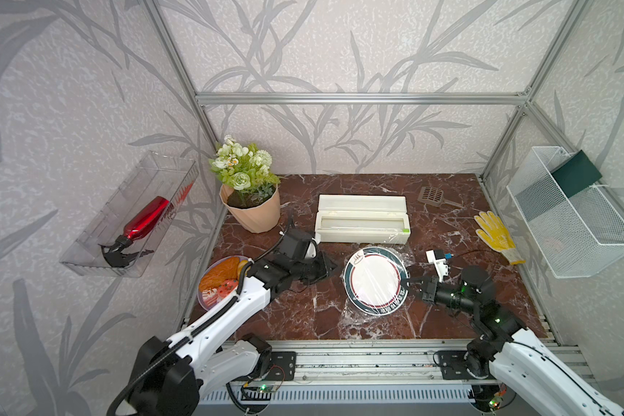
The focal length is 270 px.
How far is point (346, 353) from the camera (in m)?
0.782
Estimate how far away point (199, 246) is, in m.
1.027
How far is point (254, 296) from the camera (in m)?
0.520
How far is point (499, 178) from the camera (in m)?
1.181
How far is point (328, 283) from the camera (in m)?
0.912
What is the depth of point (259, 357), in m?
0.638
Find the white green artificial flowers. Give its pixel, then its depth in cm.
(243, 170), 85.6 cm
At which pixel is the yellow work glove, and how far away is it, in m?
(495, 235), 1.024 m
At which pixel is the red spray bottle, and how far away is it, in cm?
(153, 213), 65.4 cm
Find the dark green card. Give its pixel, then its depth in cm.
(576, 173), 74.2 cm
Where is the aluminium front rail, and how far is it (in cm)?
(346, 361), 76.3 cm
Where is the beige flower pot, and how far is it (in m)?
(264, 217), 0.932 m
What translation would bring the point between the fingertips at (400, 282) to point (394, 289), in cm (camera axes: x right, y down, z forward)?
-1.7, 1.9, -0.4
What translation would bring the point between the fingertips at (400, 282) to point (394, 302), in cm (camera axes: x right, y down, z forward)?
-2.1, 4.5, -2.6
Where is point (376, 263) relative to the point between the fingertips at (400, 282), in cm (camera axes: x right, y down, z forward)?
-6.2, -4.6, 1.7
